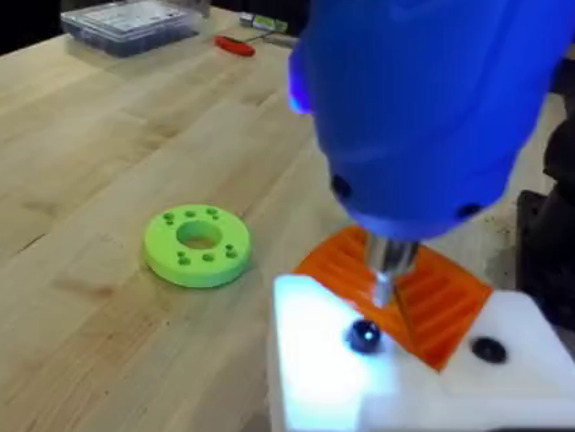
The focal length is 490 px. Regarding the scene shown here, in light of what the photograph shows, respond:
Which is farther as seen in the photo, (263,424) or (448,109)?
(263,424)

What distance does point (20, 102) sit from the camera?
0.575 metres

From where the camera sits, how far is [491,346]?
0.398 ft

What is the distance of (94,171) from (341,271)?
407mm

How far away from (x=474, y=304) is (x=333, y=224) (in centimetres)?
35.1

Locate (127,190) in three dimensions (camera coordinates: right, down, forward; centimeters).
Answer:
(-15.6, -2.5, 47.2)

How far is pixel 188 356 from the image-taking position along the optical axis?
0.332 meters

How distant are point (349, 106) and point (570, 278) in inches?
16.38

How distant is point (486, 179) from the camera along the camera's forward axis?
0.092 m

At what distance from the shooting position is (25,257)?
37.8 centimetres

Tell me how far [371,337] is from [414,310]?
0.018 metres

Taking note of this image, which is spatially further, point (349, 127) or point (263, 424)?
point (263, 424)

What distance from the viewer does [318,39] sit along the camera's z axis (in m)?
0.086

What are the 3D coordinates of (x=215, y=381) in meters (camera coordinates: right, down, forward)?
(-0.047, 0.109, 0.321)

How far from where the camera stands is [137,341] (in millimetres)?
334

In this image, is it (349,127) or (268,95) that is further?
(268,95)

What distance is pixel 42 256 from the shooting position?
15.04 inches
